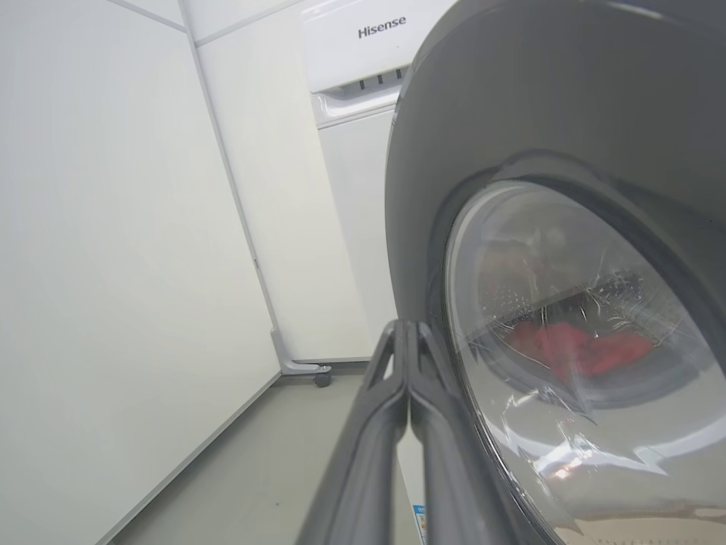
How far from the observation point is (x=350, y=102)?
36.4cm

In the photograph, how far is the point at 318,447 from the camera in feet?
2.635

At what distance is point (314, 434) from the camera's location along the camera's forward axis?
844 mm

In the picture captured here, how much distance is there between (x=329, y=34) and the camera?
13.96 inches

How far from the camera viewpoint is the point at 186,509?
684 mm

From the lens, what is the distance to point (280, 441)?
83.2 centimetres

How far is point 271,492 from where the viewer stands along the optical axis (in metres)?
0.702

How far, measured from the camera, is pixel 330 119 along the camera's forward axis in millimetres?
371

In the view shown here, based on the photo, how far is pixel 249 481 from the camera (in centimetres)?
73.0
